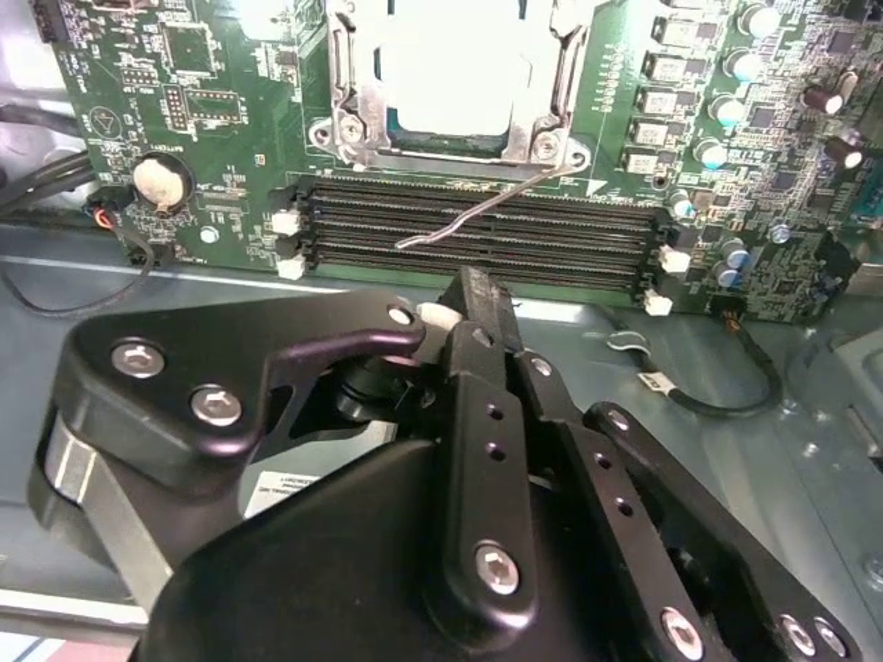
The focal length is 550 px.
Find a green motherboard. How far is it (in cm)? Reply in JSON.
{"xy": [715, 117], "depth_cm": 18.2}
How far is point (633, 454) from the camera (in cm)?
10.7
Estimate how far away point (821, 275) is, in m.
0.217
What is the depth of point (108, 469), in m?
0.066
